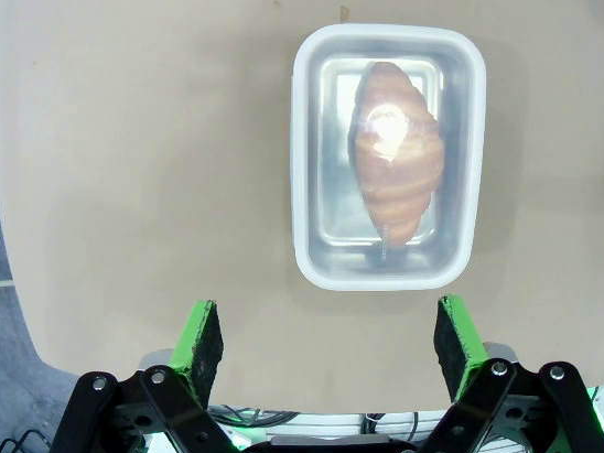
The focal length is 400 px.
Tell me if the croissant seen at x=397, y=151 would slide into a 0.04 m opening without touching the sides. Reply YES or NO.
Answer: NO.
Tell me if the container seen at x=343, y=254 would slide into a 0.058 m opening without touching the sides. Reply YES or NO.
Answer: NO.
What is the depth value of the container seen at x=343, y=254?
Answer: 0.351 m.
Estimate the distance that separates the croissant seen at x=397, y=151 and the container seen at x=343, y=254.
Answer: 0.114 m.
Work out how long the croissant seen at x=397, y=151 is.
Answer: 0.134 m.
